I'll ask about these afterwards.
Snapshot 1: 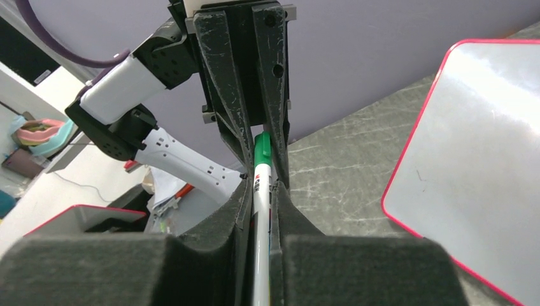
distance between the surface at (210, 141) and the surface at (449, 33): 69.2 centimeters.
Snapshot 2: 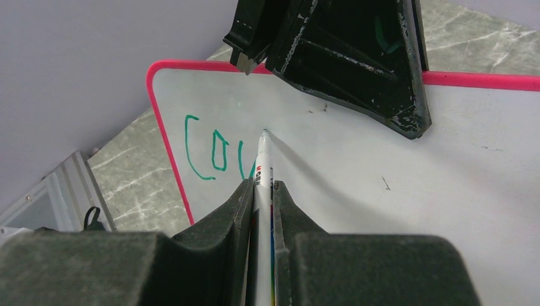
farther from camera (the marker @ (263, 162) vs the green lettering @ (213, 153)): The green lettering.
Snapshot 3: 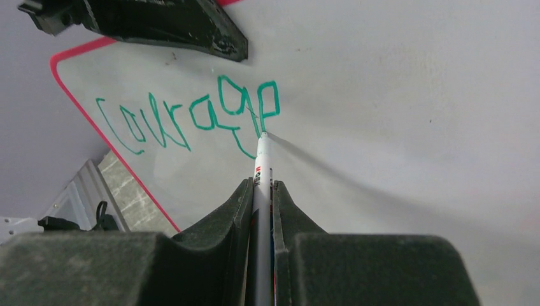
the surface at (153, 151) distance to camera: 25.8 centimeters.
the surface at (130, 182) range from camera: 56.8 centimeters.
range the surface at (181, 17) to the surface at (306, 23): 6.7 centimeters.
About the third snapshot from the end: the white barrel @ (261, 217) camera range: 11.9 centimeters.
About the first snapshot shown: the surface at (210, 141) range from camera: 85.4 centimeters.
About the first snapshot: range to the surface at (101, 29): 62.7 centimeters.
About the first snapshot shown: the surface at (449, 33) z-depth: 64.9 centimeters.
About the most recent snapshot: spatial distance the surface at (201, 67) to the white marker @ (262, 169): 7.8 centimeters.
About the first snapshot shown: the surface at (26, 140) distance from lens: 243.8 centimeters.
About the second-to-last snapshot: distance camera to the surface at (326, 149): 17.5 centimeters.
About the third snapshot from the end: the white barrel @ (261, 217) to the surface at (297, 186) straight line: 57.4 centimeters.
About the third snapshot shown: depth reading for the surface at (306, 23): 13.3 centimeters.
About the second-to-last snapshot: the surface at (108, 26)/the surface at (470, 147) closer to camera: The surface at (470, 147).
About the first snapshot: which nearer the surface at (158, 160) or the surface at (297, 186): The surface at (158, 160).
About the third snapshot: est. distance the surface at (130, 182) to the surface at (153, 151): 36.6 centimeters.
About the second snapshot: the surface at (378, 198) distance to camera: 17.6 centimeters.
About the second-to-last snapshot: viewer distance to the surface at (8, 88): 45.3 centimeters.
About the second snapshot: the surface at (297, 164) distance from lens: 19.0 centimeters.
